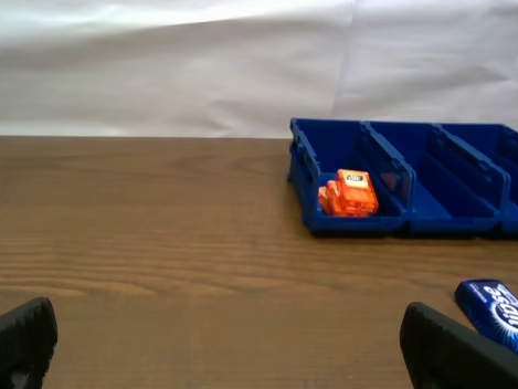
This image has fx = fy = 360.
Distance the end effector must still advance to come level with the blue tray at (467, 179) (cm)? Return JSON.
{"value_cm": 32.3}
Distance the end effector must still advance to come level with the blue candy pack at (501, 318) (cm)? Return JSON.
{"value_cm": 14.3}
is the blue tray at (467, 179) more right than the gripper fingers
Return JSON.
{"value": true}
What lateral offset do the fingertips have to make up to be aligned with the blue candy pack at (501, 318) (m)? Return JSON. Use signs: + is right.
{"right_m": 0.208}
